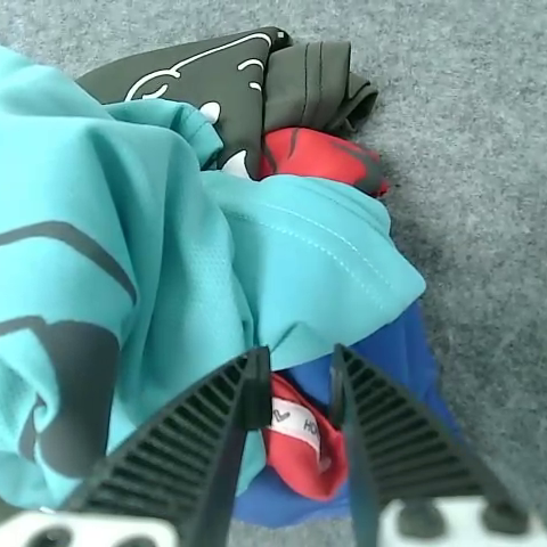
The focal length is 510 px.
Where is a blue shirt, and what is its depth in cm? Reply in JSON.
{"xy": [405, 347], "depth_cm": 18.1}
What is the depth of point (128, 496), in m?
0.083
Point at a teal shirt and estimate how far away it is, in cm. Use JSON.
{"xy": [108, 227], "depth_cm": 11.6}
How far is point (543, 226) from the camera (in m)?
0.236
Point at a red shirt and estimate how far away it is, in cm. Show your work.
Location: (319, 160)
Opposite edges: (267, 150), (380, 169)
Size in pixels = √((380 − 267)² + (169 − 150)²) = 115 px
True size ≈ 4.7 cm
Distance from the camera = focal length × true size / size in pixels = 510 × 4.7 / 115 = 20.8 cm
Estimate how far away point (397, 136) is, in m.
0.261
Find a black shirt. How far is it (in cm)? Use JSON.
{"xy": [198, 67], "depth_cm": 22.4}
